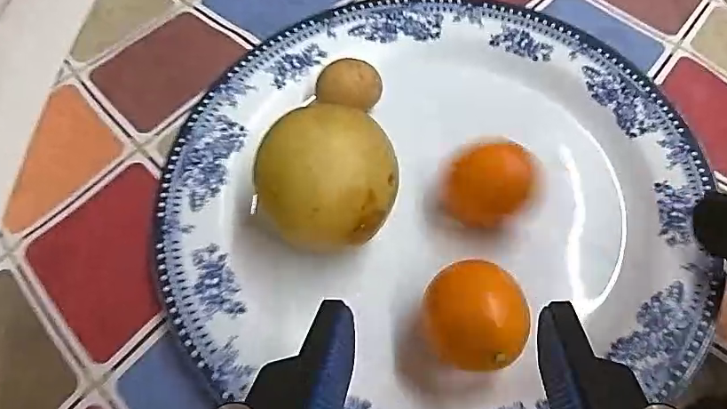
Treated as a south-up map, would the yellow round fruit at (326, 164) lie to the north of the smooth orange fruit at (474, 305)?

no

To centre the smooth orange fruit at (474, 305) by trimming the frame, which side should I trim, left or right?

left

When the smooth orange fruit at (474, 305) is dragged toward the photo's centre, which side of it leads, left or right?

left

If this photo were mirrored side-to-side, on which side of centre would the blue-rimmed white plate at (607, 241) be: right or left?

left

